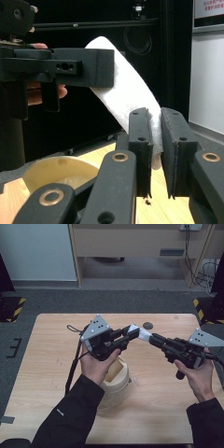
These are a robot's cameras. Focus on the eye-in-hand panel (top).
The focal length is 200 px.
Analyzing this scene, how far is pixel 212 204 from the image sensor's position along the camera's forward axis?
54 millimetres

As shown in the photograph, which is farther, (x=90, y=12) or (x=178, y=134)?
(x=90, y=12)

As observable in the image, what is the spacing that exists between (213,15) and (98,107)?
3.759 feet

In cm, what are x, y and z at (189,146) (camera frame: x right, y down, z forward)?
(3.0, 1.3, 7.5)

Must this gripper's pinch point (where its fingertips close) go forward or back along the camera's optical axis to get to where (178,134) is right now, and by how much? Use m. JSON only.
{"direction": "back", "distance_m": 0.030}

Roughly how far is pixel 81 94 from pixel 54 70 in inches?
54.49

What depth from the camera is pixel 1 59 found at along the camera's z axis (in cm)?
13.3

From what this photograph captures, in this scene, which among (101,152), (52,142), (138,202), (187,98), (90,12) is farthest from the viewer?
(187,98)

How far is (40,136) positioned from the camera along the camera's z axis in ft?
4.77

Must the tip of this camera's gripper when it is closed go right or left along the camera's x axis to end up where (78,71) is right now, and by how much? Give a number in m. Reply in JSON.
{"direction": "left", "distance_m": 0.043}

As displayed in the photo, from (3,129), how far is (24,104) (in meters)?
0.06

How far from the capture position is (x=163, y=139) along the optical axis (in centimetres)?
9.4

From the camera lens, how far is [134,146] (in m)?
0.08

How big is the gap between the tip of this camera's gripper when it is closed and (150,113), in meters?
0.008

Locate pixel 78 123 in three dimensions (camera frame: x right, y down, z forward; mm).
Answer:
(-241, 87, 1553)

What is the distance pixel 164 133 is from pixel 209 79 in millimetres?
1793

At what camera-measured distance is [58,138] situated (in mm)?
1513

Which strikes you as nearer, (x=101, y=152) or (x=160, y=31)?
(x=101, y=152)

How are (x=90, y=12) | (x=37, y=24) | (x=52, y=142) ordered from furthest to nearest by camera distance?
1. (x=52, y=142)
2. (x=90, y=12)
3. (x=37, y=24)

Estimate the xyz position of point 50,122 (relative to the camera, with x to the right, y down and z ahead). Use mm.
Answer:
(-415, 74, 1457)

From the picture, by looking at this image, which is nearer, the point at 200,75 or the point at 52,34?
the point at 52,34

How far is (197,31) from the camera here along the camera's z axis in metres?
1.63

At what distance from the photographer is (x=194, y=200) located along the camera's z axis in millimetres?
72

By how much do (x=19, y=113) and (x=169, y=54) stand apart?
5.229 feet

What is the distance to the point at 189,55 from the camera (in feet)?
4.97

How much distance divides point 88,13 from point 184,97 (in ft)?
3.18

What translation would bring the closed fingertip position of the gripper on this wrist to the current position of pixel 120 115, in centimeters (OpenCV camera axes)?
(-1.7, -0.7, 0.5)
